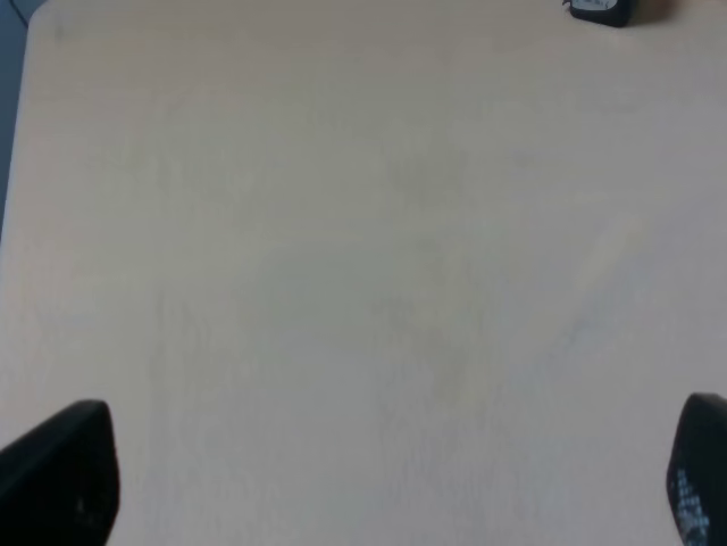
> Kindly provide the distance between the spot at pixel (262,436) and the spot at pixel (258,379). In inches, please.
around 1.4 inches
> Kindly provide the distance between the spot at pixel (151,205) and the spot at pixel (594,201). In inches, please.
around 12.1 inches
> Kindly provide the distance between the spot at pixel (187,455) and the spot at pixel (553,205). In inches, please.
around 10.7 inches
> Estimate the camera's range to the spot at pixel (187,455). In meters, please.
around 0.380 meters
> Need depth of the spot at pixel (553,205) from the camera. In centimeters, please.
around 44.9 centimeters
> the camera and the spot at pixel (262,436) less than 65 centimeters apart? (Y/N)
Y
